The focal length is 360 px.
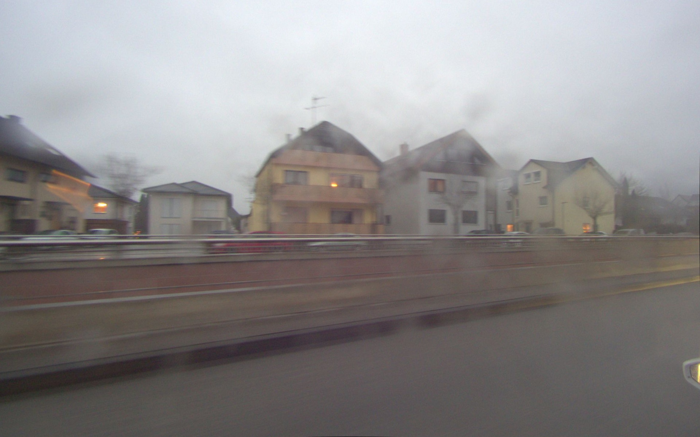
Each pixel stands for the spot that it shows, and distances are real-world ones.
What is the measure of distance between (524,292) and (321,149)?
23.4 meters

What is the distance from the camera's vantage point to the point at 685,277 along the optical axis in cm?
988

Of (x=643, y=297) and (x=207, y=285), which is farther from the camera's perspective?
(x=207, y=285)

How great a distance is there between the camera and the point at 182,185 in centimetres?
4368

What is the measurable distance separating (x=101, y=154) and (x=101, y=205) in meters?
42.7

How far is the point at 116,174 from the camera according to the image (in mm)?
13780

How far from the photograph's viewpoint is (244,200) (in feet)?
54.0

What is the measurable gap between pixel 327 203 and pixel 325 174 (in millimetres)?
2283

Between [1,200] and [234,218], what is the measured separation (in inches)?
1891

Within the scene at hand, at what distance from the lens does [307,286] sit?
46.9 feet

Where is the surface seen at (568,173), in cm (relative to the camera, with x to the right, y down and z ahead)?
(2394, -507, 3973)

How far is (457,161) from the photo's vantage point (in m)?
33.8

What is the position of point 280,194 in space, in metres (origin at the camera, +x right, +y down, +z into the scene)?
(-5.31, -1.88, 26.42)

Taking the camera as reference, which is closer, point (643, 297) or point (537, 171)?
point (643, 297)

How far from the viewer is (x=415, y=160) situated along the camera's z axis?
3192 centimetres

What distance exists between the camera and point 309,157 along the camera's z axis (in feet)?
92.8

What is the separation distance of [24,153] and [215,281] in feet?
85.9

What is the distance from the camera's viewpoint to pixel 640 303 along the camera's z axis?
677 centimetres

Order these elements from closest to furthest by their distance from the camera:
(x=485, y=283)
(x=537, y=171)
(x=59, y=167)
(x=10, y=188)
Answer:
(x=485, y=283) → (x=10, y=188) → (x=59, y=167) → (x=537, y=171)

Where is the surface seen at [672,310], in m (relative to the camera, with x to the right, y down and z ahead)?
(5.54, 1.50, 6.22)

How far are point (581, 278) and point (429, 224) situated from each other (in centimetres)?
2410

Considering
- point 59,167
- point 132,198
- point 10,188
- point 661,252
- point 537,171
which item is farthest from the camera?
point 537,171

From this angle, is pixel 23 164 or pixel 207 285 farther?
pixel 23 164
